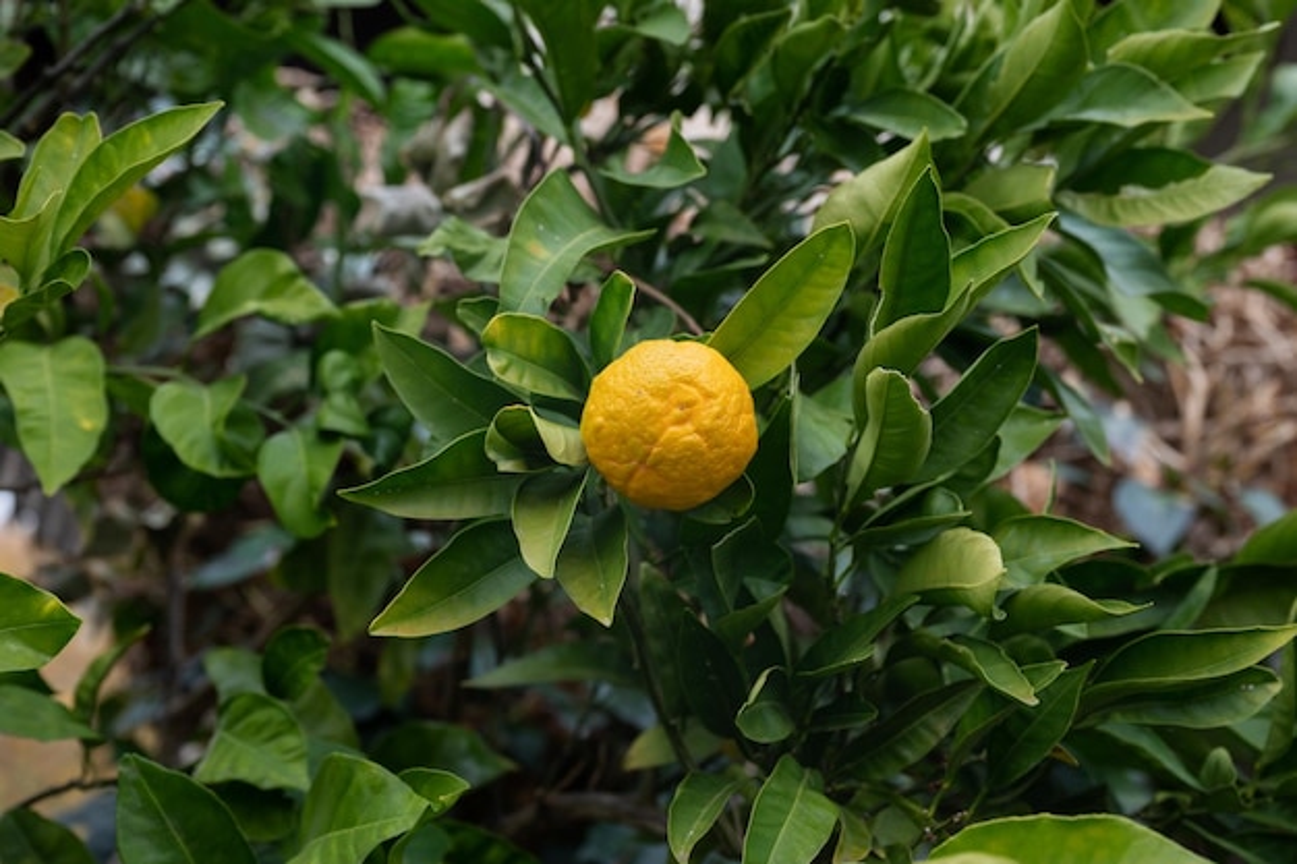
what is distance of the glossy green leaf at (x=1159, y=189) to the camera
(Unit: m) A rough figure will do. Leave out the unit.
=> 0.84
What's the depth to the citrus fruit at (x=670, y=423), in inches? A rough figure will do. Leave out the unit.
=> 25
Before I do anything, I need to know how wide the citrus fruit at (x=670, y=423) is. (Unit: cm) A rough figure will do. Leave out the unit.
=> 6
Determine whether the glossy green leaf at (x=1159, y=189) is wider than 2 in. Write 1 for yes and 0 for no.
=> 0
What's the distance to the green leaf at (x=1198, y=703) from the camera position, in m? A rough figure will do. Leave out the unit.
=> 0.72
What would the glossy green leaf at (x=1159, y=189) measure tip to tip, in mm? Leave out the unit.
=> 91
